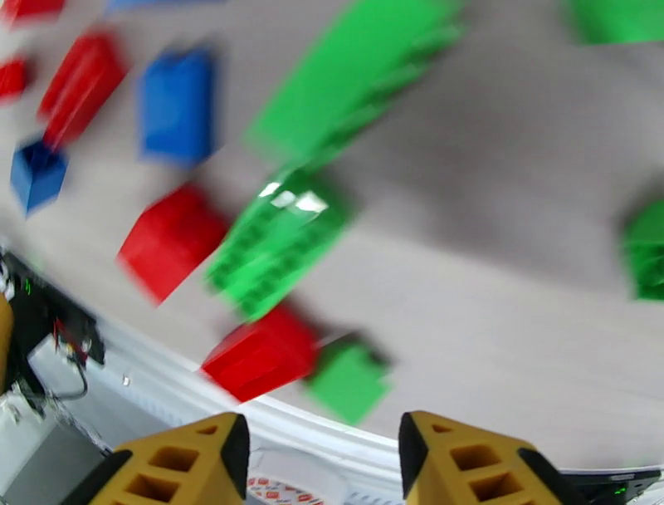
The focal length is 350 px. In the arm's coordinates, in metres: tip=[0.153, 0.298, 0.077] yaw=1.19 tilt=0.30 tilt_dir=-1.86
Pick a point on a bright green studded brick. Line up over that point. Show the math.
Bright green studded brick: at (278, 241)
Going straight down, the gripper lands at: (381, 300)
Error right in the image ≈ -0.035 m
Error up in the image ≈ 0.032 m
Image right, in the arm's axes = (cos(yaw), sin(yaw)) = (cos(1.19), sin(1.19)) = (0.372, 0.928)
Image up, in the arm's axes = (-sin(yaw), cos(yaw)) = (-0.928, 0.372)
Move = error right × image right + error up × image up = -0.035 × (0.372, 0.928) + 0.032 × (-0.928, 0.372) = (-0.043, -0.021) m
Goal = tip + move = (0.153, 0.298) + (-0.043, -0.021) = (0.110, 0.277) m
Length of the move = √((-0.043)² + (-0.021)²) = 0.048 m
Lined up before moving (within 0.02 m)? 0.048 ≥ 0.02, so no
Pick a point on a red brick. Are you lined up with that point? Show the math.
Red brick: at (261, 352)
Going straight down, the gripper lands at: (381, 300)
Error right in the image ≈ -0.049 m
Error up in the image ≈ -0.025 m
Image right, in the arm's axes = (cos(yaw), sin(yaw)) = (cos(1.19), sin(1.19)) = (0.372, 0.928)
Image up, in the arm's axes = (-sin(yaw), cos(yaw)) = (-0.928, 0.372)
Move = error right × image right + error up × image up = -0.049 × (0.372, 0.928) + (-0.025) × (-0.928, 0.372) = (0.005, -0.055) m
Goal = tip + move = (0.153, 0.298) + (0.005, -0.055) = (0.158, 0.243) m
Length of the move = √(0.005² + (-0.055)²) = 0.055 m
Lined up (within 0.02 m)? 0.055 ≥ 0.02, so no
